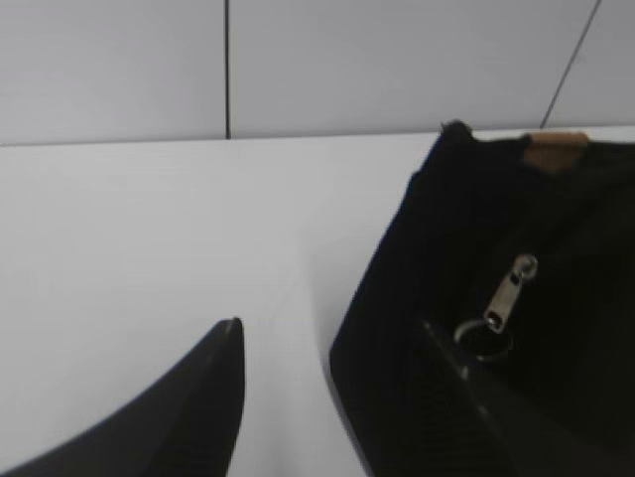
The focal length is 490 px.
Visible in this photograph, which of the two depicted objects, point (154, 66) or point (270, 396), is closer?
point (270, 396)

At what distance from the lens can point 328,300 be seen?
364 millimetres

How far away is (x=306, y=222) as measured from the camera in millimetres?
436

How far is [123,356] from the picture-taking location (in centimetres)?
31.3

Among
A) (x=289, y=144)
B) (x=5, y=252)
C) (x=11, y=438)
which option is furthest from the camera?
(x=289, y=144)

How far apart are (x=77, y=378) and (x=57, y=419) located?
28 mm

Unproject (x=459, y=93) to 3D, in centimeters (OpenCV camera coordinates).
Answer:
(16.4, -15.4, 57.7)

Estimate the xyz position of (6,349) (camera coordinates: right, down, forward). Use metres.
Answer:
(-0.197, 0.078, 0.308)

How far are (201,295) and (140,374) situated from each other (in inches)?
2.90

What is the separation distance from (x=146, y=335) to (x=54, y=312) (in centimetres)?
6.6

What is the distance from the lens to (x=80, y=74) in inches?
17.02

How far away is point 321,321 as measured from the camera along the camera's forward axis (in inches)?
13.63

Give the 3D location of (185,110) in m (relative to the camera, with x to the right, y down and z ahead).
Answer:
(-0.136, -0.114, 0.491)

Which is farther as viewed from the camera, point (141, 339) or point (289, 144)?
point (289, 144)

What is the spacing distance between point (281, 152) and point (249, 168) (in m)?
0.05

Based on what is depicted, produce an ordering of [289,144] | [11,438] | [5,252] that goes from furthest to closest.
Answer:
[289,144] → [5,252] → [11,438]

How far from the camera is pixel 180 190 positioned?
455 millimetres

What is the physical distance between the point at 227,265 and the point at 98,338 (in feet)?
0.35

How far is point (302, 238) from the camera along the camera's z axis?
42.0 centimetres

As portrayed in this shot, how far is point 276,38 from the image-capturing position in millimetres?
474

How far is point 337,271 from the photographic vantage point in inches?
15.35

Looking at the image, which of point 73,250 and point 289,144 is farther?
point 289,144

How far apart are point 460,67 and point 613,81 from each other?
218mm
